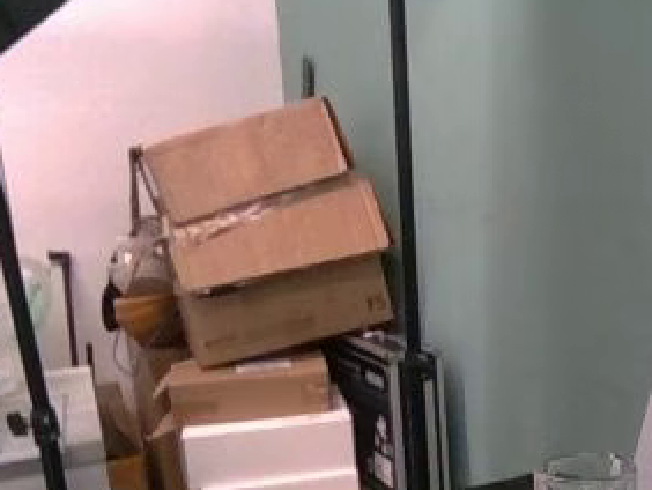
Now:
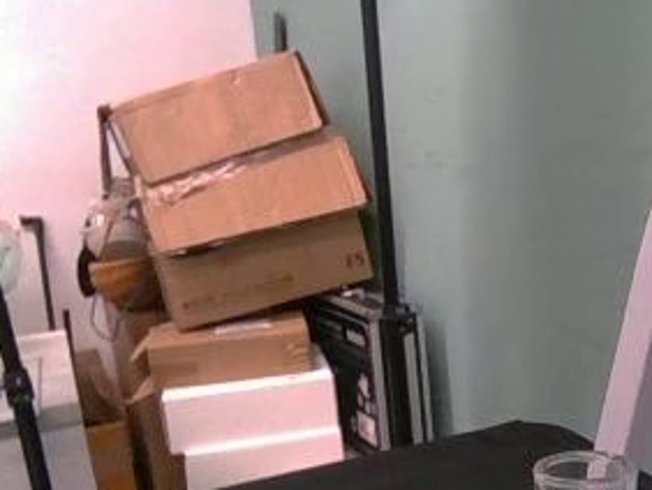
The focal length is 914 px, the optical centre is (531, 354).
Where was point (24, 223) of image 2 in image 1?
[52, 258]
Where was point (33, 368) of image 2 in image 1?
[59, 405]
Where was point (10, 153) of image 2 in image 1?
[42, 190]
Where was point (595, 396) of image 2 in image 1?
[613, 445]
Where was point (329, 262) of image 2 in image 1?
[350, 303]
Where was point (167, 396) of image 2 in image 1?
[187, 433]
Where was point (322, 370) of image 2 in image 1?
[340, 411]
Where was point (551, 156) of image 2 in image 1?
[574, 207]
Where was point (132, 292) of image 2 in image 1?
[155, 328]
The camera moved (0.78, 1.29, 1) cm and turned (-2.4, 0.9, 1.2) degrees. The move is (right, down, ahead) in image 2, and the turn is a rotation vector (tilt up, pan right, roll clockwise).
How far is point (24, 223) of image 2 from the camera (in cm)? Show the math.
Same point in image 1: (52, 258)
Lens distortion: small
Corrected for the turn = (52, 258) rotated by (2.4, -0.9, -1.2) degrees = (29, 228)
Shift in x = 29 - 24 = 5 px, too small to triangulate
Depth by eye: about 231.6 cm
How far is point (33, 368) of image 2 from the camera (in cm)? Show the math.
Same point in image 1: (59, 405)
Lens distortion: small
Corrected for the turn = (59, 405) rotated by (2.4, -0.9, -1.2) degrees = (42, 377)
Shift in x = 42 - 33 = 9 px, too small to triangulate
Depth by eye: about 126.0 cm
